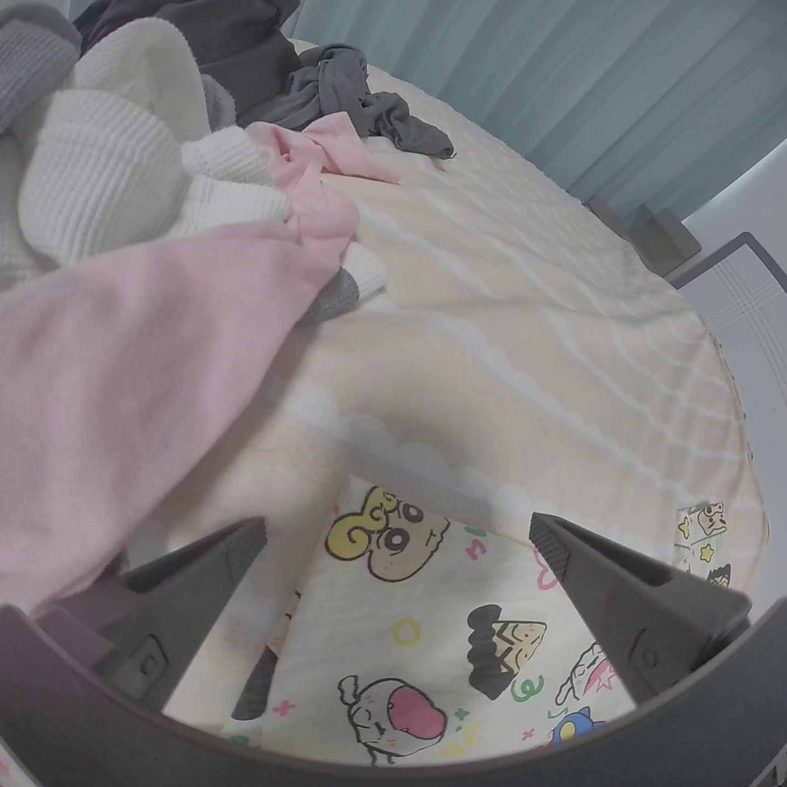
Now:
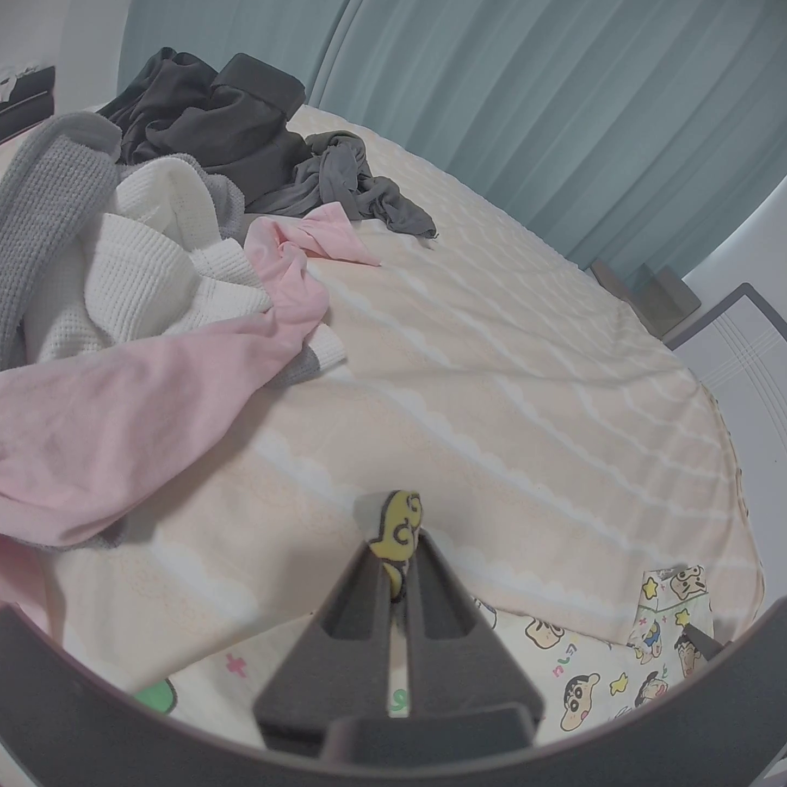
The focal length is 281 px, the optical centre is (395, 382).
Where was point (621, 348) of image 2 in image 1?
[633, 287]
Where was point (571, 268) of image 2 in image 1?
[575, 204]
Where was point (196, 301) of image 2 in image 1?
[186, 207]
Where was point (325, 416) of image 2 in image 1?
[375, 358]
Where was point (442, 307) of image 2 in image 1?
[472, 231]
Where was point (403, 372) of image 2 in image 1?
[451, 302]
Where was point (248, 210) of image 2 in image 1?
[238, 120]
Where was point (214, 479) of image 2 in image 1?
[240, 462]
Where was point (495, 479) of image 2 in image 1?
[555, 422]
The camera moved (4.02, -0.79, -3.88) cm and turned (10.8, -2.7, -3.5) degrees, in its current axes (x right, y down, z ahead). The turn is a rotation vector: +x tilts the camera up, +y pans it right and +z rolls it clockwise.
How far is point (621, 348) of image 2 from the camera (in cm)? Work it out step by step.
Match in image 1: (633, 287)
Lens distortion: too large to triangulate
Depth by eye ≈ 48.7 cm
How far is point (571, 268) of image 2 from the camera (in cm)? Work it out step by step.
Match in image 1: (575, 204)
Lens distortion: too large to triangulate
Depth by eye ≈ 71.9 cm
